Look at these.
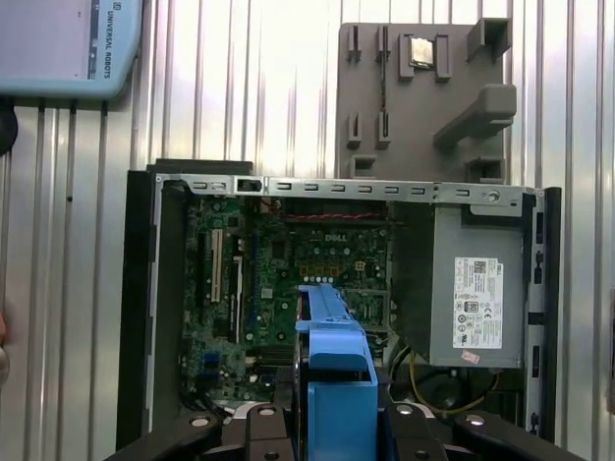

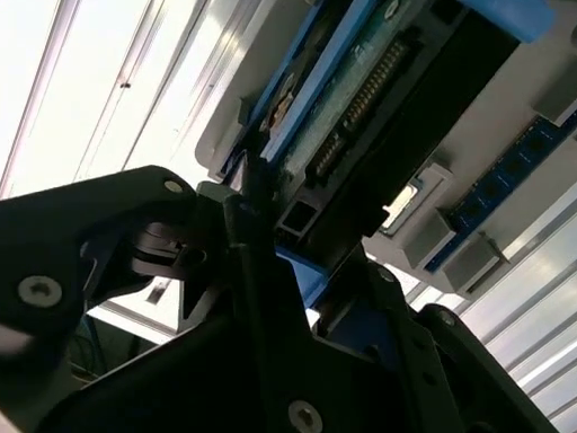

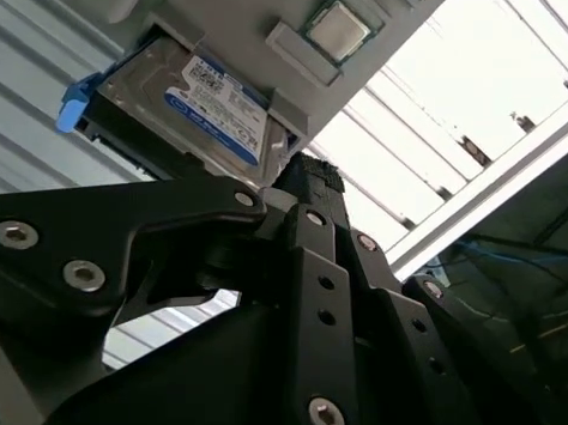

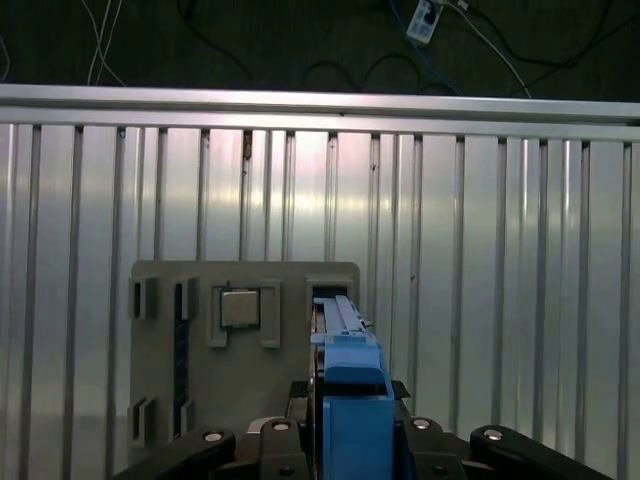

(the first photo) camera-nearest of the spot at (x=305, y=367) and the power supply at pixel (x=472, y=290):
The spot at (x=305, y=367).
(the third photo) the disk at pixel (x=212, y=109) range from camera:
260 millimetres.
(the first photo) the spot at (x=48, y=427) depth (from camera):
478 millimetres.
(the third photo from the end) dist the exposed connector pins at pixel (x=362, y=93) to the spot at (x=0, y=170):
257 millimetres.
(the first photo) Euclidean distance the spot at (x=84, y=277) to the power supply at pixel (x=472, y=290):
451 millimetres.
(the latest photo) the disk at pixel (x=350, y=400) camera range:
123 millimetres.
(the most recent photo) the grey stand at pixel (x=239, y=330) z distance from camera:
358 millimetres.
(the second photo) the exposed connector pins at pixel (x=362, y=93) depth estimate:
106 millimetres.
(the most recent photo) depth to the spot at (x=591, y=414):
366 millimetres.
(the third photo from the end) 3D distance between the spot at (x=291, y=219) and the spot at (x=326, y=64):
51 millimetres.
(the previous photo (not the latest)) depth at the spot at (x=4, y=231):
74 millimetres.
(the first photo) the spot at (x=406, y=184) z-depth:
322 millimetres.
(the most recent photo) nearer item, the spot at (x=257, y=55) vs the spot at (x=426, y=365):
The spot at (x=426, y=365).
